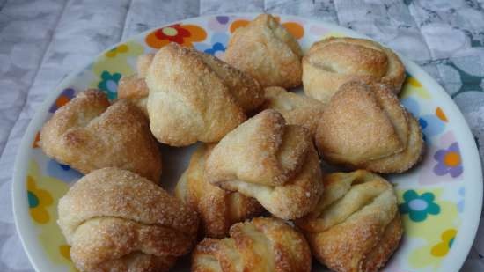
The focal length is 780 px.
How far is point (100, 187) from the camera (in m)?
0.382
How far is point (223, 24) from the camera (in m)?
0.525
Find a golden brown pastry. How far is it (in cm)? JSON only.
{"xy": [101, 136], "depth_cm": 41.7}
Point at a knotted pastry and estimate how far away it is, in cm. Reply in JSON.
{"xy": [124, 223], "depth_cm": 37.1}
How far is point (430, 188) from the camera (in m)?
0.424
